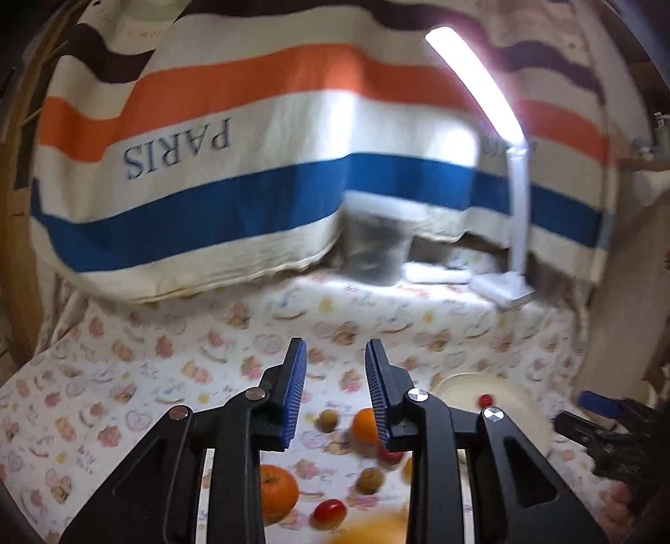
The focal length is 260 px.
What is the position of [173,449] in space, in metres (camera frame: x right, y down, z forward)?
(-0.041, 0.044, 0.046)

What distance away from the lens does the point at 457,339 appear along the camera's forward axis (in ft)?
1.059

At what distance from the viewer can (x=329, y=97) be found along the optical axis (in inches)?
8.30

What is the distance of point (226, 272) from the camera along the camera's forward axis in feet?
0.798

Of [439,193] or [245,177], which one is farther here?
[439,193]

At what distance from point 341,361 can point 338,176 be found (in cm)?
22.5

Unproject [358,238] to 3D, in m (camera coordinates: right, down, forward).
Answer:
(0.029, -0.048, 0.299)

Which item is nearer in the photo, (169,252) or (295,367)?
(295,367)

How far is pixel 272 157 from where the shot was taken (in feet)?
0.731

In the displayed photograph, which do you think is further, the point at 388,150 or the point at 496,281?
the point at 496,281

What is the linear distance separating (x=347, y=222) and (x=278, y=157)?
4.68 inches

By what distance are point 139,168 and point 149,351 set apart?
0.801 feet

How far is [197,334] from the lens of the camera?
296mm

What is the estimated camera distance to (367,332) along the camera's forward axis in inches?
12.16

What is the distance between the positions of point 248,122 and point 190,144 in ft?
0.209

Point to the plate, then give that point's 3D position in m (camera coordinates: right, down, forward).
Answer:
(515,401), at (0.280, 0.189, 0.289)

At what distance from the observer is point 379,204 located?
0.268 metres

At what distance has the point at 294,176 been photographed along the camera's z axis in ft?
0.761
